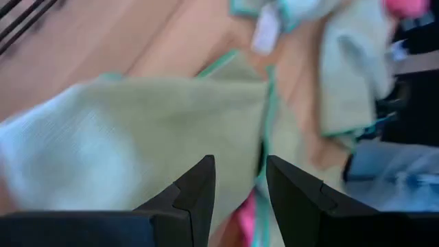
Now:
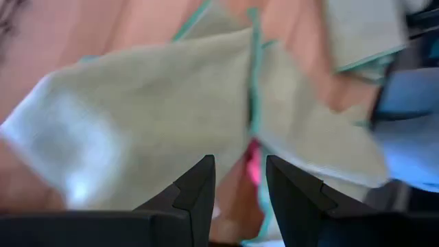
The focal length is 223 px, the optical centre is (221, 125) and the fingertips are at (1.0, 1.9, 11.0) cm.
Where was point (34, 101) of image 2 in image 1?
[55, 107]
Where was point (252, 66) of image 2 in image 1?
[265, 116]
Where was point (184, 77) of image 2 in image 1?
[207, 116]
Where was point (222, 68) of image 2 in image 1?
[241, 114]
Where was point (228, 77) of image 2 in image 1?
[246, 122]
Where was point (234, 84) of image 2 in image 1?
[249, 130]
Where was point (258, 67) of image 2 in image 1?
[269, 118]
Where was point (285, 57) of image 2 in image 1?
[288, 113]
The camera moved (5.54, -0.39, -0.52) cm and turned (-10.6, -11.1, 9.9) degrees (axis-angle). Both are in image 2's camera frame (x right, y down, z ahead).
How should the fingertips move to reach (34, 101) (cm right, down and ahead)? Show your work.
In image 1: (55, 107)
Lens distortion: small
With the camera's turn undone = (55, 107) rotated by (10.6, 11.1, -9.9) degrees = (108, 92)
Shift in x = 108 - 34 = 74 px
Pixels from centre = 108 - 221 = -113 px
Depth = (focal length * move right - pixels from centre * move ahead) / shift = (223 * 5.54 - (-113) * (-0.52)) / 74 = (1235.42 - 58.76) / 74 = 1176.66 / 74 = 15.9 cm
Right of the camera: about -13.5 cm
Down from the camera: about -1.8 cm
Offset = (right, down, depth) - fingertips = (-13.5, -1.8, 15.9) - (1.0, 1.9, 11.0) = (-14.5, -3.7, 4.9) cm
Would the fingertips close on that exact spot? no
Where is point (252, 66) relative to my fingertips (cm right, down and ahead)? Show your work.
In image 1: (265, 116)
Lens distortion: small
With the camera's turn undone = (265, 116) rotated by (10.6, 11.1, -9.9) degrees = (308, 60)
Shift in x = 308 - 252 = 56 px
Pixels from centre = 308 - 221 = 87 px
Depth = (focal length * move right - pixels from centre * move ahead) / shift = (223 * 5.54 - 87 * (-0.52)) / 56 = (1235.42 - (-45.24)) / 56 = 1280.66 / 56 = 22.9 cm
Right of the camera = (x - centre x) * depth / focal length = (252 - 221) * 22.9 / 223 = 3.2 cm
Down from the camera = (y - centre y) * depth / focal length = (66 - 125) * 22.9 / 223 = -6.1 cm
Offset = (right, down, depth) - fingertips = (3.2, -6.1, 22.9) - (1.0, 1.9, 11.0) = (2.2, -8.0, 11.9) cm
Would the fingertips close on that exact spot? no
